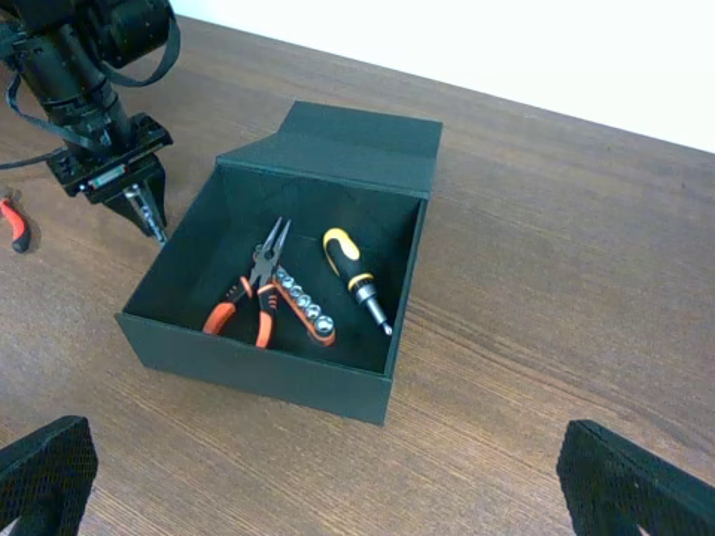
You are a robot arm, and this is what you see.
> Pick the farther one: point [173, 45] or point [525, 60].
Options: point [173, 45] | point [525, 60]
point [525, 60]
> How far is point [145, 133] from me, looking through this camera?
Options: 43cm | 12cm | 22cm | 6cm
43cm
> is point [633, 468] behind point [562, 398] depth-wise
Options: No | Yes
No
